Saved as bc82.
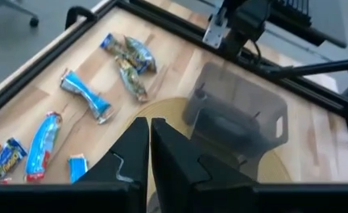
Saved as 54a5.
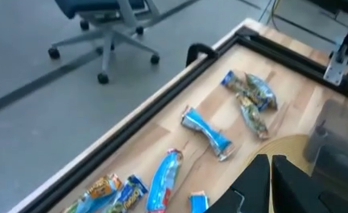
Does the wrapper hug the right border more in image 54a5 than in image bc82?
Yes.
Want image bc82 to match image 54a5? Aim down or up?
Up.
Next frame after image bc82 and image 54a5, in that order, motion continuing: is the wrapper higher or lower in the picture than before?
Lower.
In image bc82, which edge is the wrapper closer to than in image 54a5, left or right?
Left.
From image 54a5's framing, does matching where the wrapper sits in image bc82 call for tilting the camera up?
No.
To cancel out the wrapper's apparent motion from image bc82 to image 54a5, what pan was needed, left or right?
Right.
